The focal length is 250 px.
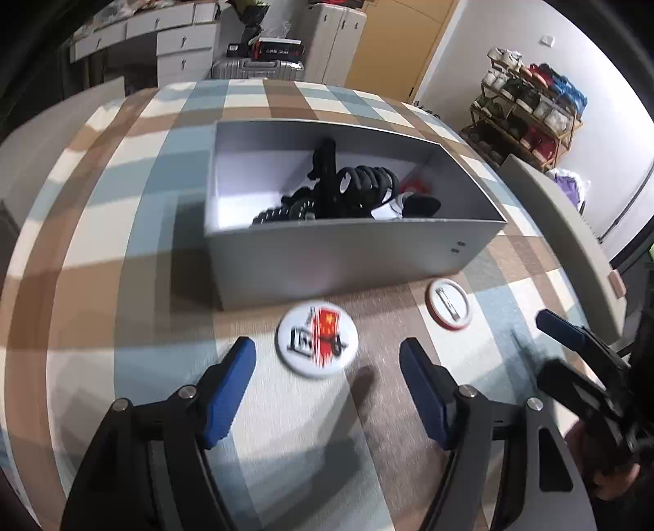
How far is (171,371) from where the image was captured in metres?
0.103

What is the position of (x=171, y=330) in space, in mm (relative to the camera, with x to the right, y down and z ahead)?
(-83, 27, 113)

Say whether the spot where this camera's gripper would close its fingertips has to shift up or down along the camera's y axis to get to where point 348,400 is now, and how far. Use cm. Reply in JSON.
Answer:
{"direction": "down", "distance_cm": 2.7}

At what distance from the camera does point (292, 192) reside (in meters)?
0.184

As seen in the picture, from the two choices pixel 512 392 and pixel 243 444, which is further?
pixel 512 392

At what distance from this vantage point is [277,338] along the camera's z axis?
0.127 m

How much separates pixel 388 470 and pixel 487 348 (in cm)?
11.5

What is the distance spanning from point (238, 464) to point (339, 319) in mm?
93

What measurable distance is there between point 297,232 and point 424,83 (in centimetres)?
255.4

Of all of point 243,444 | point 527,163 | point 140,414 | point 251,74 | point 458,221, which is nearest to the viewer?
point 140,414

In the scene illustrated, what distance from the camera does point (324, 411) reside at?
0.113 metres

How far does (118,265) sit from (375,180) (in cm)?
17.7

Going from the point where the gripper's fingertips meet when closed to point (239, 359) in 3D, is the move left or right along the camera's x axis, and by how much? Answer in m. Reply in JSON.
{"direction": "left", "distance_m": 0.036}

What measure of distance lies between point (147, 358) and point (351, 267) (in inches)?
4.64

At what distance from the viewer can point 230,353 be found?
9.9 cm

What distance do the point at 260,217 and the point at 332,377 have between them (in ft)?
0.309

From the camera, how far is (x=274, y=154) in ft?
0.503

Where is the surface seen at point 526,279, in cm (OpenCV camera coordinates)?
(22.6, 0.0, 22.0)

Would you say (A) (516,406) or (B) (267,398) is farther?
(B) (267,398)

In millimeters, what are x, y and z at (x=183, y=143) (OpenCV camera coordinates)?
(-148, -139, 199)

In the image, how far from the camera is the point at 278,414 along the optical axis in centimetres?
10.7

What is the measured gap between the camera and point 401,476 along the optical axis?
0.100m

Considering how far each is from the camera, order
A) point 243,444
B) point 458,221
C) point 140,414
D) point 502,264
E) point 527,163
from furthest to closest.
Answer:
point 527,163 > point 502,264 > point 458,221 > point 243,444 > point 140,414

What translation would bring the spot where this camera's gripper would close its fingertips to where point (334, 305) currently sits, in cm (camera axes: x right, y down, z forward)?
(0.4, -2.0, 1.0)

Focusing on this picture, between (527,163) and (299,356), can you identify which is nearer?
(299,356)

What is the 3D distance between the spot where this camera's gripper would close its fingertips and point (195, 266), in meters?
0.090

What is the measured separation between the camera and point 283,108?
0.287 m
